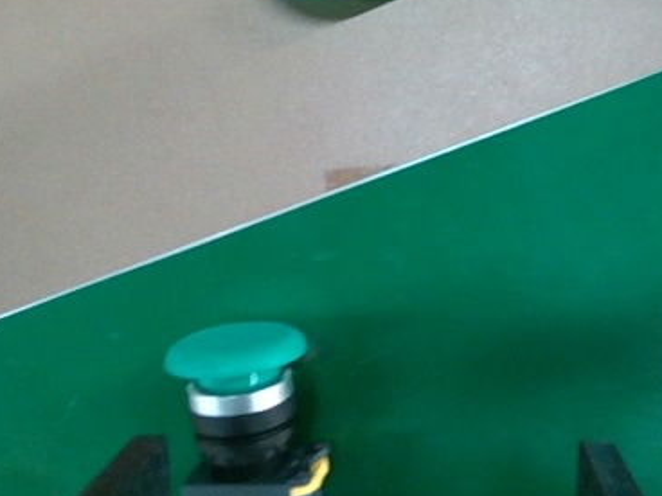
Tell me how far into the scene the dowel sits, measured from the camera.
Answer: I'd need a view that shows the dowel, and this one doesn't.
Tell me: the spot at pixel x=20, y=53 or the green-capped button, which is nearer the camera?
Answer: the green-capped button
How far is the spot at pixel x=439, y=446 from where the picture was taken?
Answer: about 21.0 cm
